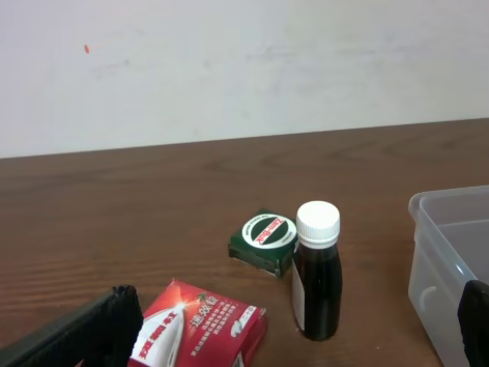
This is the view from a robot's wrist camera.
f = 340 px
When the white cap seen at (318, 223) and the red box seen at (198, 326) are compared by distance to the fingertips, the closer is the white cap.
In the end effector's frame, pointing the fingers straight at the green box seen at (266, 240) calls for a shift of 25 mm to the left and 130 mm down.
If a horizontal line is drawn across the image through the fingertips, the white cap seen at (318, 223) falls above it.
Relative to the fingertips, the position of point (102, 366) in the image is lower.
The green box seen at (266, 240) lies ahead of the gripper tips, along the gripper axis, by 207 mm.
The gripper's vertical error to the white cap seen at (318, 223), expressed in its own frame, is 51 mm down.
